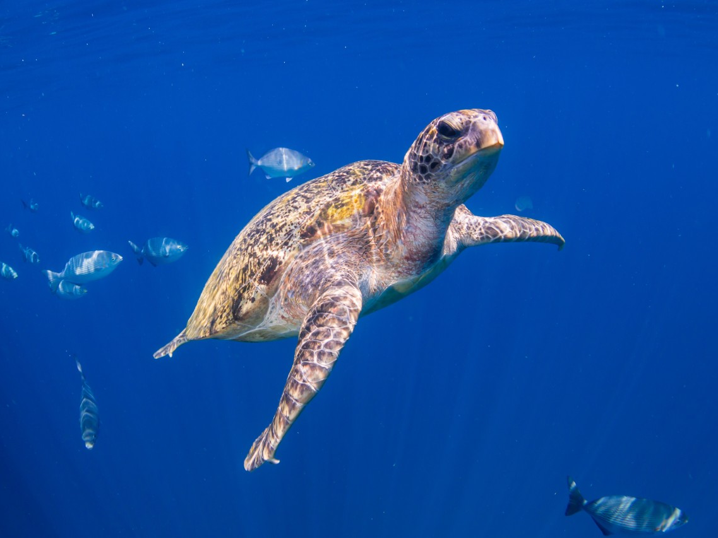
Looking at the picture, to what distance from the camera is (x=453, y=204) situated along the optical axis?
126 inches

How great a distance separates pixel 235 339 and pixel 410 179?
2451 millimetres

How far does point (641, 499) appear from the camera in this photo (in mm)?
5527

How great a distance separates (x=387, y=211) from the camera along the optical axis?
365cm

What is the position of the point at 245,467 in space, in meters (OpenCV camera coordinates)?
(-0.66, 1.16, 2.68)

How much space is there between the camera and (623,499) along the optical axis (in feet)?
18.0

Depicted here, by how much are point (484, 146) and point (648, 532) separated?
552 centimetres

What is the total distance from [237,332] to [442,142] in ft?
8.31

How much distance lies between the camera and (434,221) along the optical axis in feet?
10.9

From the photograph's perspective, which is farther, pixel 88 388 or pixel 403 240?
pixel 88 388

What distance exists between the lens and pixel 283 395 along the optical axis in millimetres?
2724

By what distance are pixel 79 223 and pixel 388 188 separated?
8.06m

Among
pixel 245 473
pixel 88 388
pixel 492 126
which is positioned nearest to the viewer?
pixel 492 126

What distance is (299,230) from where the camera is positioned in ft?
12.7

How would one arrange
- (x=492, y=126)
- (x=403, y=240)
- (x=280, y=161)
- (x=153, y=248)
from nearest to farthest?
(x=492, y=126), (x=403, y=240), (x=153, y=248), (x=280, y=161)

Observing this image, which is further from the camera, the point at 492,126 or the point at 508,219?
the point at 508,219

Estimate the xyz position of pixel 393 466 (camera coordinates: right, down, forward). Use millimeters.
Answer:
(859, 4922, 11539)

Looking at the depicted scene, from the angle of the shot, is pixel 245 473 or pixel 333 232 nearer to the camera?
pixel 333 232

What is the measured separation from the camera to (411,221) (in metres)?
3.40

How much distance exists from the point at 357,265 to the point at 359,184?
2.85 ft

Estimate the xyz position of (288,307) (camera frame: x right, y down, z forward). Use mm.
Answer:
(-588, 318, 3808)

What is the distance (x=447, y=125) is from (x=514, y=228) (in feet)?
7.29

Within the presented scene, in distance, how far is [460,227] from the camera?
14.3 ft
